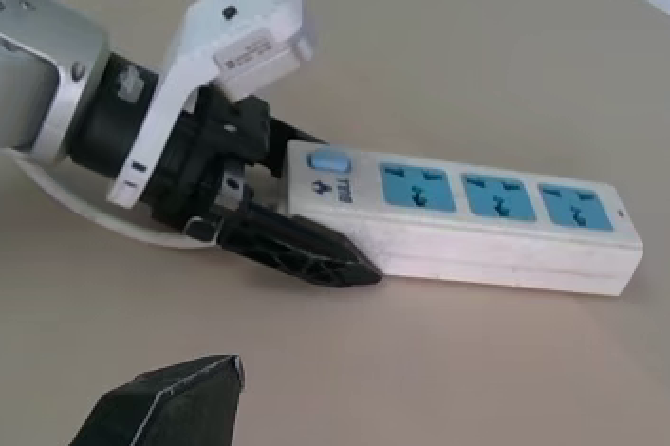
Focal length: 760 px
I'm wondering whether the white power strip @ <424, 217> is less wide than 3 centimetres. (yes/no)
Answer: no
